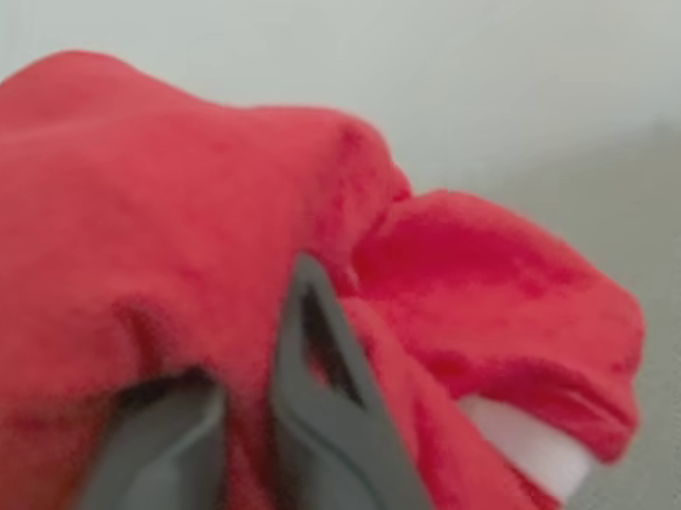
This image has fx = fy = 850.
Question: Is the red clothing at pixel column 16, row 369 nearer the camera than the spot at column 309, row 192 is? Return JSON.
Answer: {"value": true}

Question: Say the depth of the spot at column 380, row 265. (in centimetres) Return JSON.
Answer: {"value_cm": 12.3}

Question: What's the camera's distance to the spot at column 551, row 258, in centimetres? Return JSON.
Answer: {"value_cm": 13.1}

